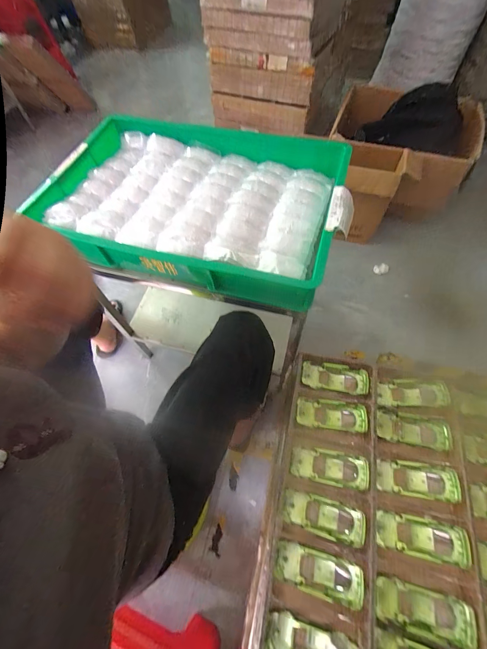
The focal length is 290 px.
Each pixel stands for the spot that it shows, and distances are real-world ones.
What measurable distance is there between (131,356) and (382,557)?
2.819ft

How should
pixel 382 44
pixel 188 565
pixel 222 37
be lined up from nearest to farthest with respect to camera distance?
pixel 188 565, pixel 222 37, pixel 382 44

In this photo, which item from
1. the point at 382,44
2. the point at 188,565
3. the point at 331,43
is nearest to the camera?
the point at 188,565

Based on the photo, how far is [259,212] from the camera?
0.528m

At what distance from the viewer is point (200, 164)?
24.20 inches

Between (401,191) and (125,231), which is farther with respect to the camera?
(401,191)

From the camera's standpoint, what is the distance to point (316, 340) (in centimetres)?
100.2

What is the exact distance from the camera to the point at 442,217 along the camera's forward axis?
112.3 centimetres

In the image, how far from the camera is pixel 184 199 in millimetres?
550

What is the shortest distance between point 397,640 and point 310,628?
124 millimetres

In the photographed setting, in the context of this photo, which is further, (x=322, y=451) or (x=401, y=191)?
(x=401, y=191)

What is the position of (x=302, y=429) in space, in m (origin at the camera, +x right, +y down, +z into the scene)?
(0.117, 0.208, 0.565)

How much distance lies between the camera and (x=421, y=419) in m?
0.541

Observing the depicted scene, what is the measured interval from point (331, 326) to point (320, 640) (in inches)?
30.16

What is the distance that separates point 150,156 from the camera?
0.640m

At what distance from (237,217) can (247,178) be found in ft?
0.391

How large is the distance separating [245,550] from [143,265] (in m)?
0.733

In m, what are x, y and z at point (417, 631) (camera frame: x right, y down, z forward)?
(0.248, 0.438, 0.407)

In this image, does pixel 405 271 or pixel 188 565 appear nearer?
pixel 188 565

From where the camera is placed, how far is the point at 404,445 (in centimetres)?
53.1

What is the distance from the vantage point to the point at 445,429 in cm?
52.5

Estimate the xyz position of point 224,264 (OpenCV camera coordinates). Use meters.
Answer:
(-0.029, -0.091, 0.437)

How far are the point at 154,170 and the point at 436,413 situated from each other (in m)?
0.746
